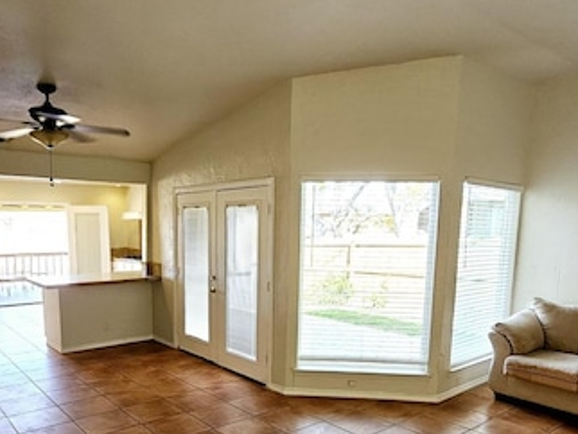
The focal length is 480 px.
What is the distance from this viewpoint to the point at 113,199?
9.79 meters

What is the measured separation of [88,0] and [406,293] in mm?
3216

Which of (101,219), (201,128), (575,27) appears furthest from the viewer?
(101,219)

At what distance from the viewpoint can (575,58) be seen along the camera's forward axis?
4.45m

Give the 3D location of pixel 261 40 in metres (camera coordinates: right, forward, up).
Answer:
(-0.22, 3.69, 1.22)

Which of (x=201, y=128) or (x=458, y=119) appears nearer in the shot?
(x=458, y=119)

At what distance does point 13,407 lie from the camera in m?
3.74

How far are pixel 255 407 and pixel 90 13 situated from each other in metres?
3.13

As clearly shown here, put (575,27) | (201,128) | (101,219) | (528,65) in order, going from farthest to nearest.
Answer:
(101,219) > (201,128) > (528,65) > (575,27)

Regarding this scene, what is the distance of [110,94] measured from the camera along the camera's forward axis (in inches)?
169

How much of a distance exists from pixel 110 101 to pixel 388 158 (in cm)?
251

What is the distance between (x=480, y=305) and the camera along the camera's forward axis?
472 cm

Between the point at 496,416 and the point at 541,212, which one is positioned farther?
the point at 541,212

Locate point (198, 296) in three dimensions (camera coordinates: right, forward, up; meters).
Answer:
(-1.08, 5.53, -0.97)

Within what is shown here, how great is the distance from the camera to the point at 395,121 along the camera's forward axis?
420cm

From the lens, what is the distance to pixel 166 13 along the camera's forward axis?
3.28 m

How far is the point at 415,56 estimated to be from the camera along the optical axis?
410 cm

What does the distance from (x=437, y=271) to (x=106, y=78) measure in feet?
10.3

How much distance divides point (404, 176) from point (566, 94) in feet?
6.21

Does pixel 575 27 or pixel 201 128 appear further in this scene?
pixel 201 128

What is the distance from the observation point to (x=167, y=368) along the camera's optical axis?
5.02 m

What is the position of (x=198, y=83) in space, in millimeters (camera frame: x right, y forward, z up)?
(-804, 4337, 1106)

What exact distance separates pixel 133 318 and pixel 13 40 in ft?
12.6
